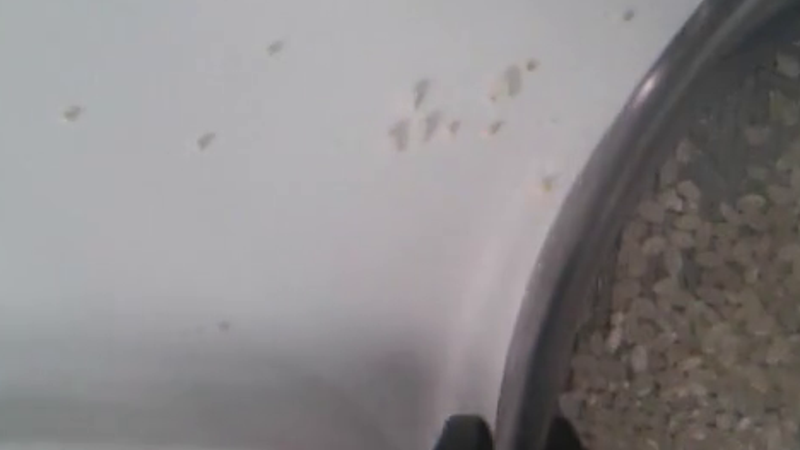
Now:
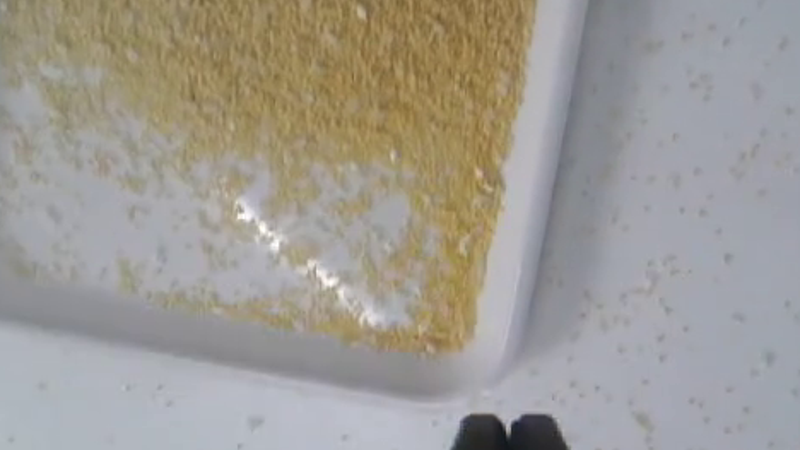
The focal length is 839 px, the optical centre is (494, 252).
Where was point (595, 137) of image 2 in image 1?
out of view
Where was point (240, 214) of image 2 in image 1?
out of view
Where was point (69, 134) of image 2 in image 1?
out of view
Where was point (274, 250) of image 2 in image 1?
out of view
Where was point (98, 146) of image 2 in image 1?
out of view
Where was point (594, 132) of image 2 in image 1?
out of view
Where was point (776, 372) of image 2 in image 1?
out of view
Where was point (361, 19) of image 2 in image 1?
out of view
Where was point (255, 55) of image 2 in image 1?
out of view
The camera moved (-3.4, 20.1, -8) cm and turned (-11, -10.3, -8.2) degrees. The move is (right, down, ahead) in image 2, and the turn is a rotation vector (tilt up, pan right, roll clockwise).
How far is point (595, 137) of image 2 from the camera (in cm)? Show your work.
Match in image 1: out of view, so can't triangulate
Estimated depth ~ 25.8 cm
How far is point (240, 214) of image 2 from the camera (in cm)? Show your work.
Match in image 1: out of view, so can't triangulate
Estimated depth ~ 26.8 cm
